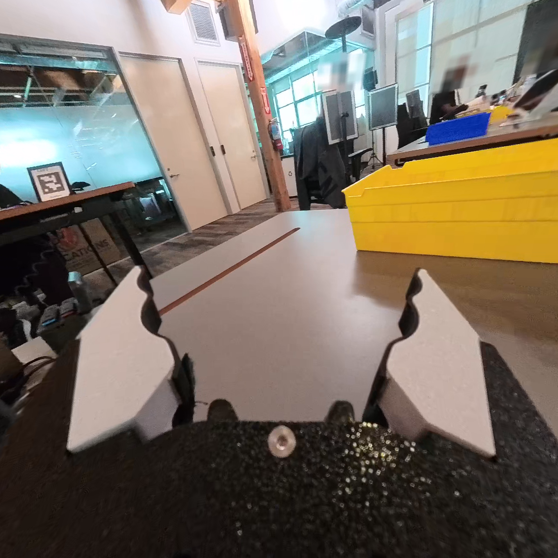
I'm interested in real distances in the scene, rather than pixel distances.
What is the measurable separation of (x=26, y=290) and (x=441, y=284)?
168.3 cm

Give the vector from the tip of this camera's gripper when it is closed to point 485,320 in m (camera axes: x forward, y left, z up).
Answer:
(0.063, -0.188, -0.055)

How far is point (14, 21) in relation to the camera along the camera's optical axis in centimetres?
232.0

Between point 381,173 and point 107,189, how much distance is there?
4.701 ft

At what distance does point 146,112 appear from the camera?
3.34 metres

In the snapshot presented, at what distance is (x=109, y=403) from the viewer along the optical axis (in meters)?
0.06

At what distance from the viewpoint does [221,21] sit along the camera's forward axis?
12.908 ft

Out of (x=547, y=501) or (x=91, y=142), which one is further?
(x=91, y=142)

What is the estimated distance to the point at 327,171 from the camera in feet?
5.97

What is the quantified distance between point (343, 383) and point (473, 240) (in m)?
0.25

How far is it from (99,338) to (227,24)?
5822 mm

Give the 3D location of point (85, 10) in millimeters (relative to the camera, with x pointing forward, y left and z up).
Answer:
(2695, 2233, 3096)

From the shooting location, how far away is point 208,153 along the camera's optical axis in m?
4.15

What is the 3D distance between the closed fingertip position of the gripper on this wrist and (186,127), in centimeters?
464.4

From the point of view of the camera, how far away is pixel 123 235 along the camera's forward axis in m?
1.69

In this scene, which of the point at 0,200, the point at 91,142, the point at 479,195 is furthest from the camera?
the point at 91,142

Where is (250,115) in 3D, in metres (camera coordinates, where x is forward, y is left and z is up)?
(4.714, 0.565, 3.286)

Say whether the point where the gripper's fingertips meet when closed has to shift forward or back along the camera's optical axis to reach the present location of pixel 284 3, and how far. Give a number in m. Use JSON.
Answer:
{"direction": "forward", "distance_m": 3.414}

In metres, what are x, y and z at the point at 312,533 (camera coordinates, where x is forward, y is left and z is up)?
(0.038, -0.006, -0.042)

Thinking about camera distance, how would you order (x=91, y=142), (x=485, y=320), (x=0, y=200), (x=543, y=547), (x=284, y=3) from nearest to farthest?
1. (x=543, y=547)
2. (x=485, y=320)
3. (x=0, y=200)
4. (x=91, y=142)
5. (x=284, y=3)

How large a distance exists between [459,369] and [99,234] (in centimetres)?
409.3

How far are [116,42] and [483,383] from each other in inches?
184.03

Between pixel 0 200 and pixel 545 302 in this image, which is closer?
pixel 545 302

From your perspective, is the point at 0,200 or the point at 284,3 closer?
the point at 0,200

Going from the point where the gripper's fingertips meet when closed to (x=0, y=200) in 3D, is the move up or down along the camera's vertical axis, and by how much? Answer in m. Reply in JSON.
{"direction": "up", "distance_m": 0.507}

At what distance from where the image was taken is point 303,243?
19.36 inches

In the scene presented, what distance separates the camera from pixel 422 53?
15.795ft
